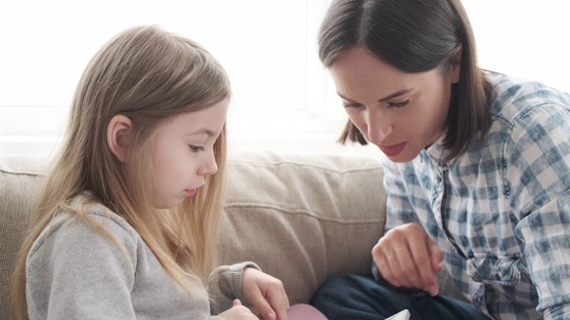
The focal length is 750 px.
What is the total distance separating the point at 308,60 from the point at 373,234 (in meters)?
0.51

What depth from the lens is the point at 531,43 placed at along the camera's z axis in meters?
1.80

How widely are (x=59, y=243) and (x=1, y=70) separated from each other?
0.68 metres

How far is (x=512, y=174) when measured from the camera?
113cm

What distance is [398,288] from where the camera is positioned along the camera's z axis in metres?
1.37

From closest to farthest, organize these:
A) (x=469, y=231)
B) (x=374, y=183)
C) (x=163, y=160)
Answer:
(x=163, y=160), (x=469, y=231), (x=374, y=183)

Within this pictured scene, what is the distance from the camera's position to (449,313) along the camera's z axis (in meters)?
1.34

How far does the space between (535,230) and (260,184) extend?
1.71ft

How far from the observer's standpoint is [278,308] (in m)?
1.13

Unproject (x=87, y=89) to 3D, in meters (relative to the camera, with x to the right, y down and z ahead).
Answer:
(-0.27, -0.10, 1.03)

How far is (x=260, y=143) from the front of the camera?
167 centimetres

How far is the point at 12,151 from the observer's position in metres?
1.45

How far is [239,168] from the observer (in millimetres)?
1401

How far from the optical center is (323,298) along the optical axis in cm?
137

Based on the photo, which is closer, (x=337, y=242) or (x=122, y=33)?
(x=122, y=33)

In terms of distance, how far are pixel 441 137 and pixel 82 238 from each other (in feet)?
2.05

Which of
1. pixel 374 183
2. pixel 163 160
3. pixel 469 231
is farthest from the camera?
pixel 374 183

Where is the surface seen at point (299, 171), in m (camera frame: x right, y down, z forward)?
(0.03, 0.02, 1.46)

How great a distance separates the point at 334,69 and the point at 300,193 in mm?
347

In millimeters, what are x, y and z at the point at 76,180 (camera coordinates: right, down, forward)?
(-279, 27, 1011)

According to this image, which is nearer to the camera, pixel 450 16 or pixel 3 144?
pixel 450 16

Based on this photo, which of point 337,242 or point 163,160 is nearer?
point 163,160

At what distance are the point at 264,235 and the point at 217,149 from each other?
0.82 feet
